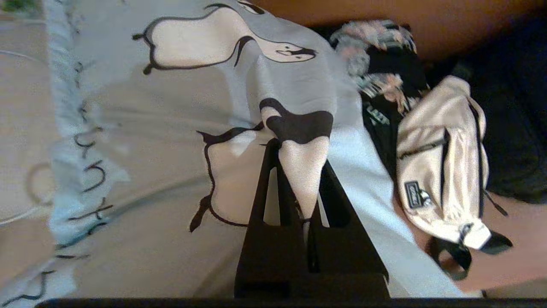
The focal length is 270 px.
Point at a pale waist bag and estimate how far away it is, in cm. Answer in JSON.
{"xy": [441, 155], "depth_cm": 45.1}
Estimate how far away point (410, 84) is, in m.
0.495
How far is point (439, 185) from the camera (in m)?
0.463
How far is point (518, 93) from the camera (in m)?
0.447
